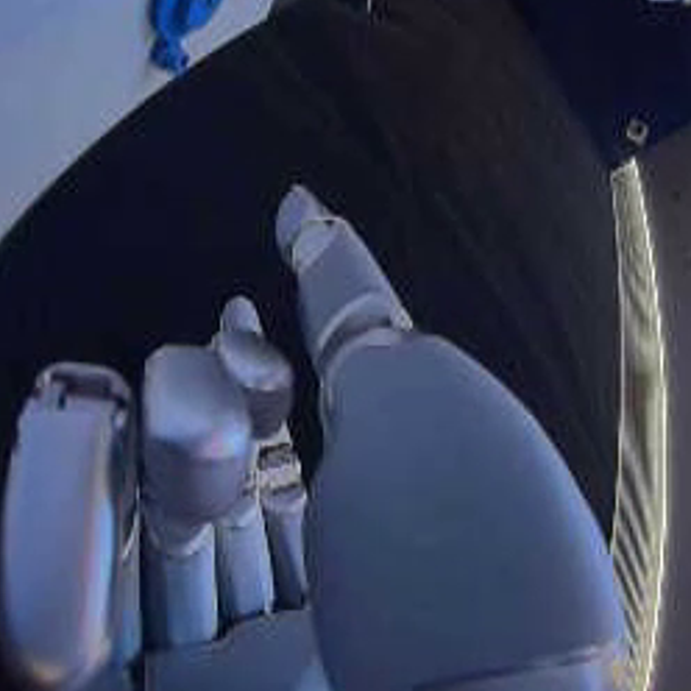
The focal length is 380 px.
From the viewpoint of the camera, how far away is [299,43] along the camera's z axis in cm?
81.1

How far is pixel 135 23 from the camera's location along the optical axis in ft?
0.554

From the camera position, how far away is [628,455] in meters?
1.222

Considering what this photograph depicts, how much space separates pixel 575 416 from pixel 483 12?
1732mm

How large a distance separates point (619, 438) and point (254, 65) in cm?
163.0

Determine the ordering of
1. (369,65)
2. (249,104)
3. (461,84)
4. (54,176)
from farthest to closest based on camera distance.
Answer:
(461,84) → (369,65) → (249,104) → (54,176)

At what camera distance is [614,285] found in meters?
1.622

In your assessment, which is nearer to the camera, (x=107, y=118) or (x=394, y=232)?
(x=107, y=118)

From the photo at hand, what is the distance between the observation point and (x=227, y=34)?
0.933 ft

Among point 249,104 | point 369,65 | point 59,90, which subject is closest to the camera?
point 59,90

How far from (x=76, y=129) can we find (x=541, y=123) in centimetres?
197.0

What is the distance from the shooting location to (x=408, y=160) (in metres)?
0.905

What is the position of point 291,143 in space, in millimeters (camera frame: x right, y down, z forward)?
(-108, -329, 714)

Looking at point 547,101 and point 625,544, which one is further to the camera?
point 547,101

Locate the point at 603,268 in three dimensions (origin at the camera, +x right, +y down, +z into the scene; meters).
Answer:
(1.262, -0.323, 1.572)

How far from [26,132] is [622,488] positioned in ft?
5.486

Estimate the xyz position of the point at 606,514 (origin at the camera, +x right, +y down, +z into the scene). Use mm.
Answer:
(931, 460, 1078)

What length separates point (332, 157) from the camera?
30.20 inches

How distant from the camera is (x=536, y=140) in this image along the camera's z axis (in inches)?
57.87

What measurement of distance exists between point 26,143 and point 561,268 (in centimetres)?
149.3

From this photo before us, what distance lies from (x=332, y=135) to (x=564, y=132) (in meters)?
1.718

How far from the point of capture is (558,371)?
107.3 cm

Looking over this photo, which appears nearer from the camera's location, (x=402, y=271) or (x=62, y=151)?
(x=62, y=151)
